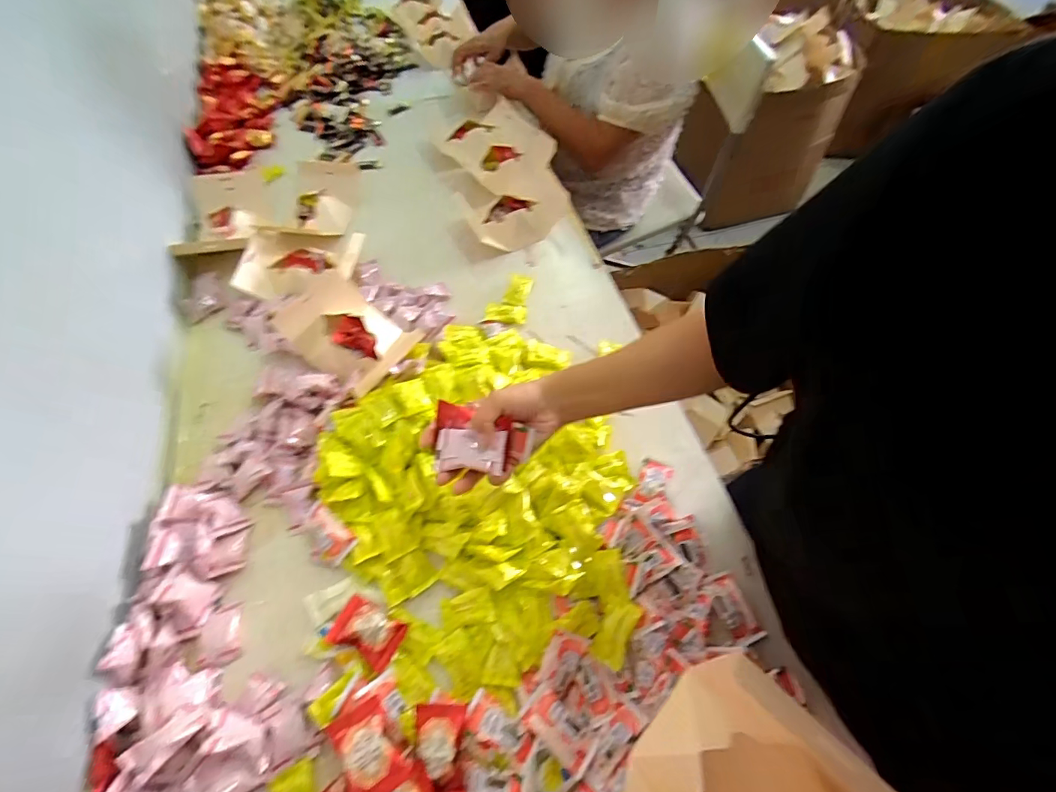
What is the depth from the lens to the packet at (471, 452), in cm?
43.1
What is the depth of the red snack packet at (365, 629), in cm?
49.9
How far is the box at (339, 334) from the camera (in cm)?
68.9
